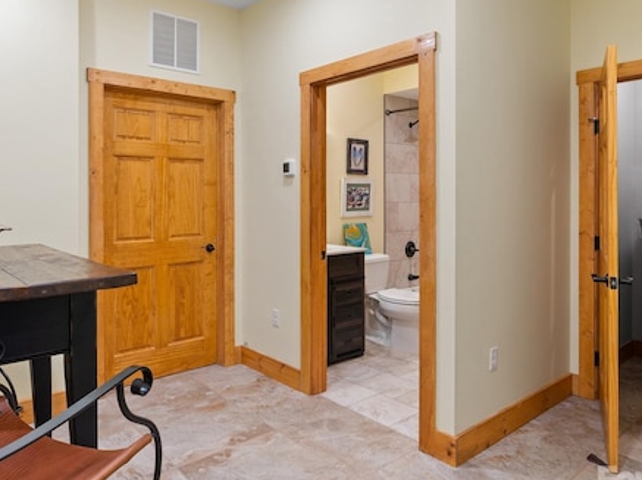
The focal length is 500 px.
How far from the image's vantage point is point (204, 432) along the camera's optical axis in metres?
2.69

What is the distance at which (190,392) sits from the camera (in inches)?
126

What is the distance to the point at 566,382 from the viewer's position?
3.33 m

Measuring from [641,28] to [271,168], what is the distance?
233 centimetres

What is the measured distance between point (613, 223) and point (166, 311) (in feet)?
8.89

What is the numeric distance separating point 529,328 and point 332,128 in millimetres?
2273

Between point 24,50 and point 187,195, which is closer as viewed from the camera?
point 24,50

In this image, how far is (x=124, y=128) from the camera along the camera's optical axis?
3.15m

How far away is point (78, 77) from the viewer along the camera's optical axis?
2797mm

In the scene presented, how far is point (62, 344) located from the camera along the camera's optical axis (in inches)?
50.4

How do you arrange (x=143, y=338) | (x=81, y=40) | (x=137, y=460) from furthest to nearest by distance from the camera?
1. (x=143, y=338)
2. (x=81, y=40)
3. (x=137, y=460)

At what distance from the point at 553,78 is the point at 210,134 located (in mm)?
2276

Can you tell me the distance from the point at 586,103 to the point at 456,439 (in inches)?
84.8

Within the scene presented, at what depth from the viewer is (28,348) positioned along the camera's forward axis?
4.06ft

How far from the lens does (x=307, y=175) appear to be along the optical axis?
3.10m

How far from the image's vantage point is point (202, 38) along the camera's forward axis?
3.38 metres

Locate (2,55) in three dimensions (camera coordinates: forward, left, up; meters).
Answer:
(2.47, 1.72, 0.99)

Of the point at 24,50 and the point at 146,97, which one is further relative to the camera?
the point at 146,97

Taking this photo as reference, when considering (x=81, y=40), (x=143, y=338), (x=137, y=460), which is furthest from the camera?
(x=143, y=338)

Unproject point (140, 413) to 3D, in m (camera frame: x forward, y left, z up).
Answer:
(2.87, 1.04, -0.99)

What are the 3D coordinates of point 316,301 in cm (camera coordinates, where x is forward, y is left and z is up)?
(320, 4, -38)

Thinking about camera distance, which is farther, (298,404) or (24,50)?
(298,404)

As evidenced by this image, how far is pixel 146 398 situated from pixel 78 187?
1.36 metres
